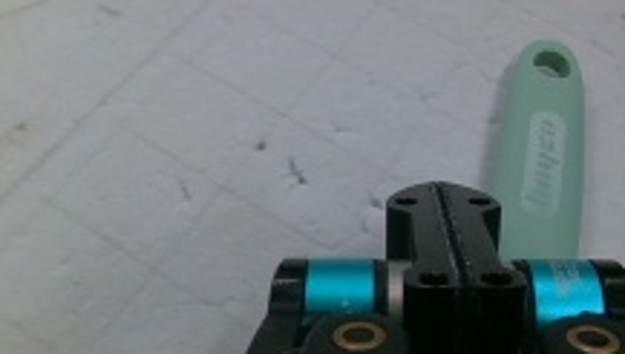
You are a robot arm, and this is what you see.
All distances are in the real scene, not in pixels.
Going straight from the spot at pixel (133, 271) to the spot at pixel (583, 280) covers 7.3 cm.
The spot at pixel (453, 73) lies at roughly 13.7 cm from the camera.
Seen from the camera, the spot at pixel (18, 197) lies at a depth of 11.7 cm.
The 3D distance between the spot at pixel (519, 185) and the spot at pixel (453, 73) comes to 4.3 cm.
The range from the camera to the spot at pixel (182, 125) is 12.7 cm.
The z-distance from the camera to the spot at pixel (583, 280) is 7.8 cm.
The spot at pixel (128, 202) is at a depth of 11.7 cm.
